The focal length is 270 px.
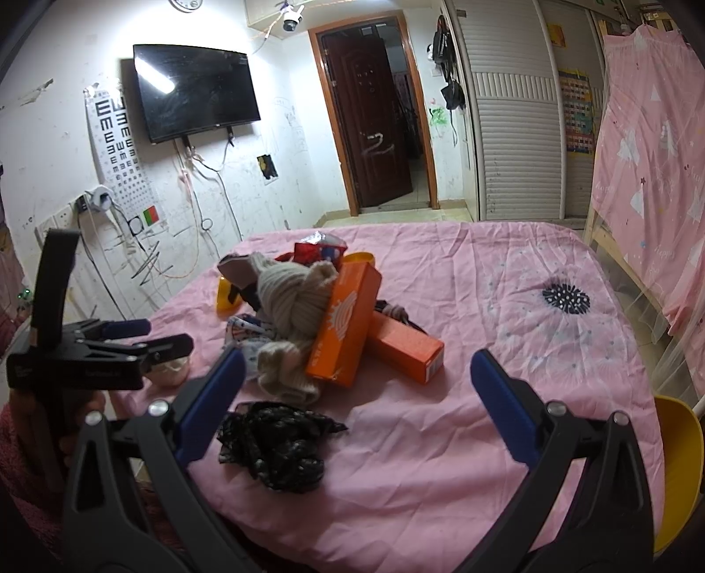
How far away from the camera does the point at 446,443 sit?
12.9 centimetres

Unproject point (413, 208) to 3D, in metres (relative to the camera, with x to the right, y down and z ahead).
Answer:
(0.568, -0.702, 2.649)

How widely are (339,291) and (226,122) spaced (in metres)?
1.557

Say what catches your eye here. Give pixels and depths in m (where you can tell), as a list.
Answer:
- red snack wrapper (320, 251): 0.227 m
- crumpled black plastic bag (273, 445): 0.114 m
- yellow container (679, 463)

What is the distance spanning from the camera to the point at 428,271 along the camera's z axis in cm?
28.4

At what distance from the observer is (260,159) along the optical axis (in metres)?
1.706

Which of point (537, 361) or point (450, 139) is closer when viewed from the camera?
point (537, 361)

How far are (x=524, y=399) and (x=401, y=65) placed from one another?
3.389m

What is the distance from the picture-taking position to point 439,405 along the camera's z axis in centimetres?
14.9

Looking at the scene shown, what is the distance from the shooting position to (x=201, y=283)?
1.246 ft

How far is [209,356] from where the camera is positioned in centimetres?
23.0

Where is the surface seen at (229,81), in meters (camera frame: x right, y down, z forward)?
(-0.771, -1.193, 1.187)

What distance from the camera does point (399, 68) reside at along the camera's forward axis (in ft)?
7.804

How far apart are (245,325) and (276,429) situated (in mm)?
112

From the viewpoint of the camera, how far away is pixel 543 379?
0.472 ft

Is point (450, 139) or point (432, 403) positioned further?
point (450, 139)

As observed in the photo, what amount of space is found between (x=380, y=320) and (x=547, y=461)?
16.4cm
